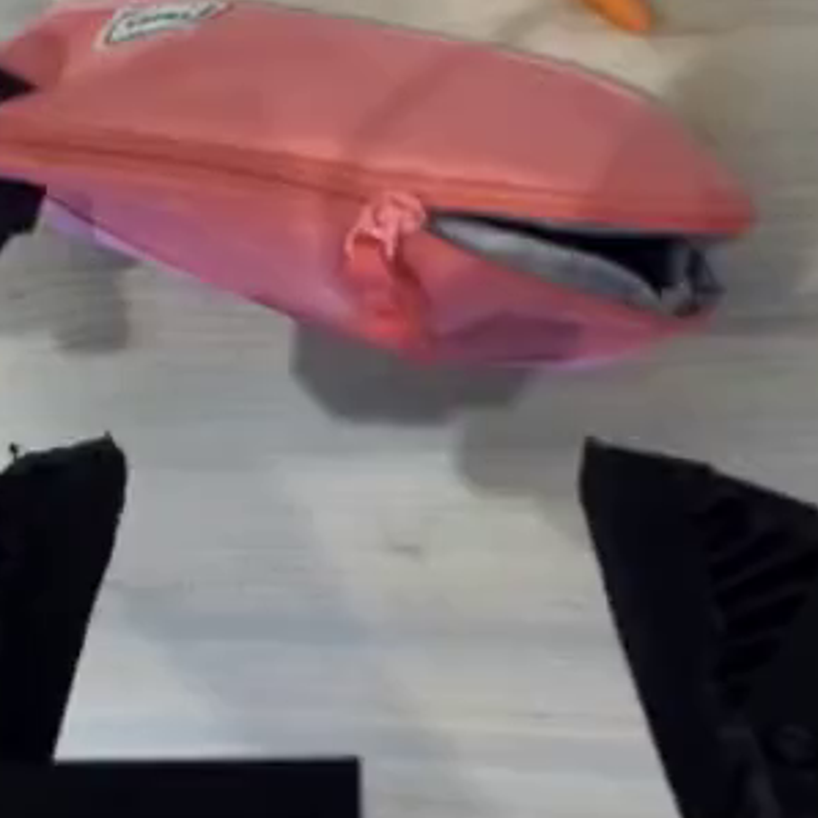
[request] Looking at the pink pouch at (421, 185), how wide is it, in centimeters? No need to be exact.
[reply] About 9 cm
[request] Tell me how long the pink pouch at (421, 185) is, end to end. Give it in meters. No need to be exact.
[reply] About 0.22 m
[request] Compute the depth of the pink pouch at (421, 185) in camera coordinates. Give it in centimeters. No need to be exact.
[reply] About 23 cm
